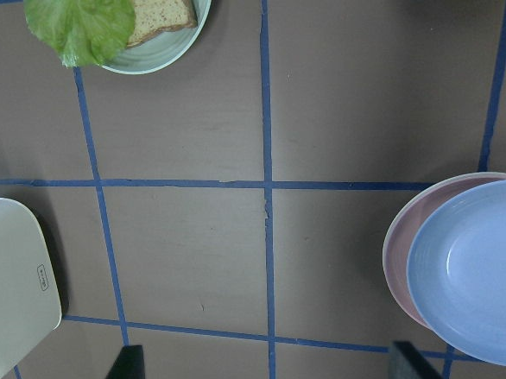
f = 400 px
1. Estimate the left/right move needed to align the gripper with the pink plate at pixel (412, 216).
19.1 cm to the right
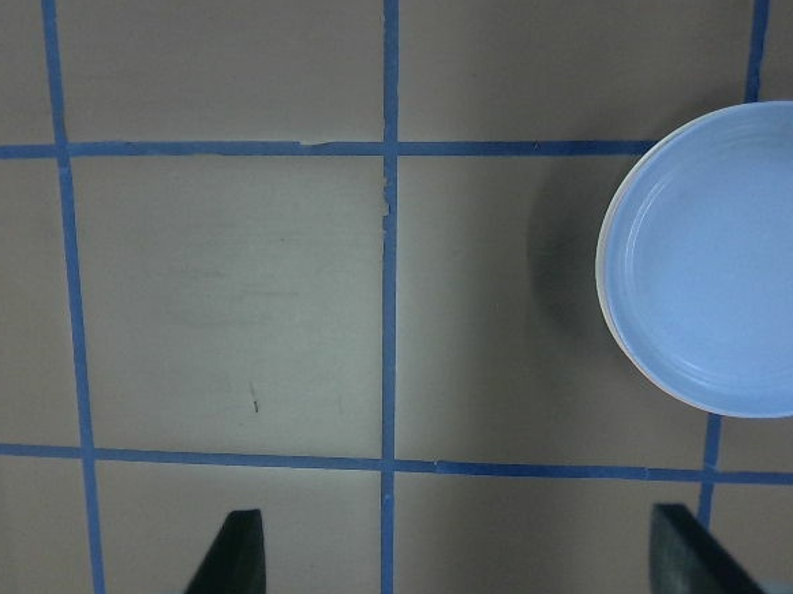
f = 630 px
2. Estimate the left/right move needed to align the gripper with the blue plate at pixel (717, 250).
20.1 cm to the right
